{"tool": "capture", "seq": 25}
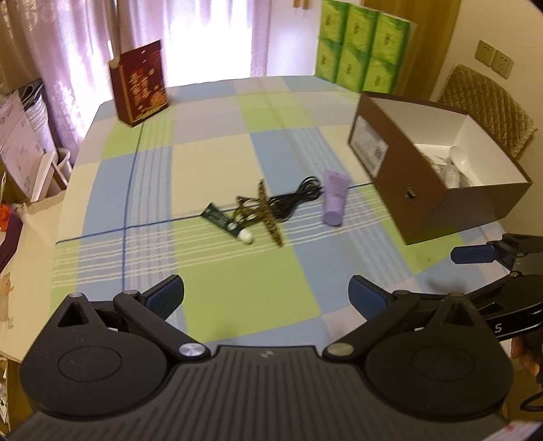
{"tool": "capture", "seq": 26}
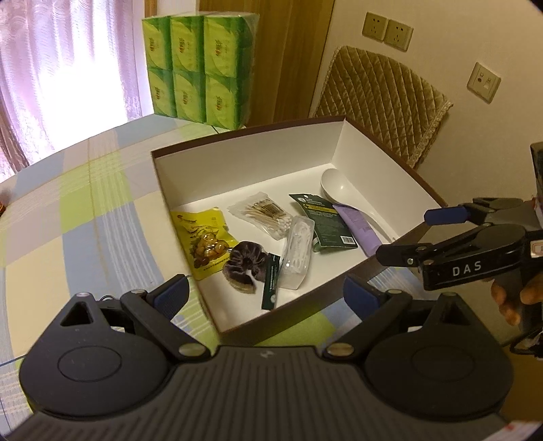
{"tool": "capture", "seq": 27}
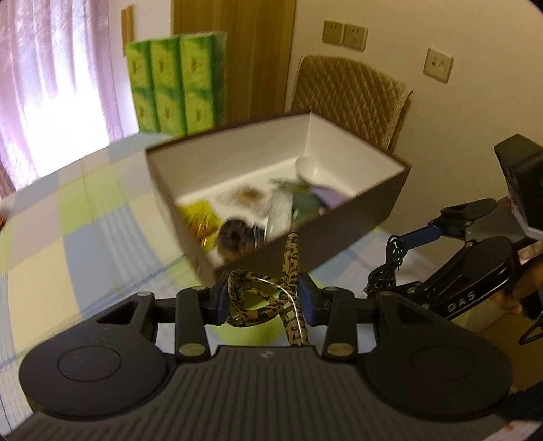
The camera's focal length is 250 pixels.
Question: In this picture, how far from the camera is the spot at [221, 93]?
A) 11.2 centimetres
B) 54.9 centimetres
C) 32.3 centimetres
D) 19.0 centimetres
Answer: B)

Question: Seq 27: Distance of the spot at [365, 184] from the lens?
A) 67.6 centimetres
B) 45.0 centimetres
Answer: B)

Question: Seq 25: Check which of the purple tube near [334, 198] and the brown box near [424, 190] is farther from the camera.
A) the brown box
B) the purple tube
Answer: B)

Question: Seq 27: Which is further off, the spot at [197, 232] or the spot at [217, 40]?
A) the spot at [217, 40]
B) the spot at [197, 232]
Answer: A)

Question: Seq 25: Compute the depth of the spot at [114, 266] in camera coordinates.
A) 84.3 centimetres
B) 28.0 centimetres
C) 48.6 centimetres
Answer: B)

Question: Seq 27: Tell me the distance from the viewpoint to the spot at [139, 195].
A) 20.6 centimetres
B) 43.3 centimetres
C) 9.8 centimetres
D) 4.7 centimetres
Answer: B)

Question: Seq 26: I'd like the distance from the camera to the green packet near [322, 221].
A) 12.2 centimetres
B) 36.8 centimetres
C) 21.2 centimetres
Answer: B)

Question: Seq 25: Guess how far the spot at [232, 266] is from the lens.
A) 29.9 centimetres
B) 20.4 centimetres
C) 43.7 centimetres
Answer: A)

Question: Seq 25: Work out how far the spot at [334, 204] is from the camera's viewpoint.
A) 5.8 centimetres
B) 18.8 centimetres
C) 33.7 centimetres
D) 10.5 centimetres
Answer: C)

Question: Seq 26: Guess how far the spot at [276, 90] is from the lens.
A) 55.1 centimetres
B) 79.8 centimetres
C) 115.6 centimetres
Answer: B)

